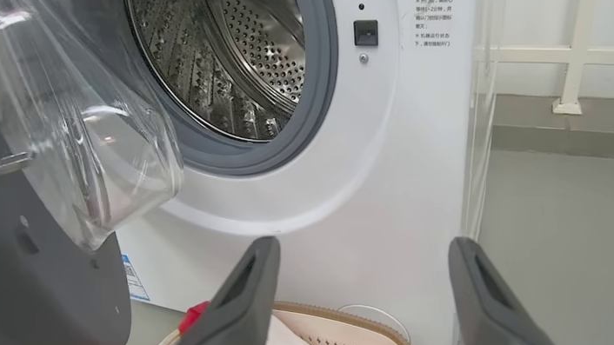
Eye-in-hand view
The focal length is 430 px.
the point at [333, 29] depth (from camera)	40.1 cm
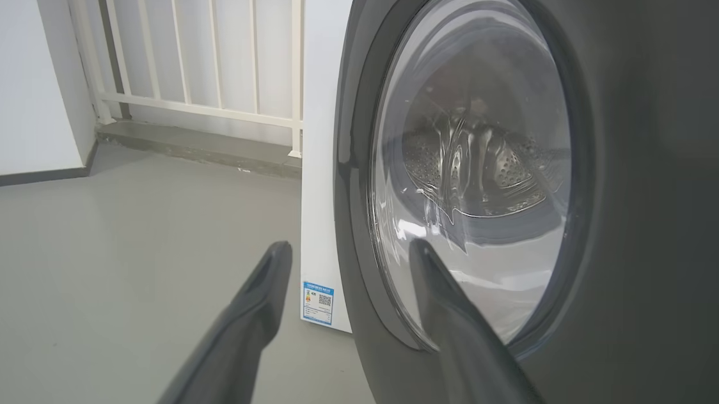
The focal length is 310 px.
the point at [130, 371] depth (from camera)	55.7 cm
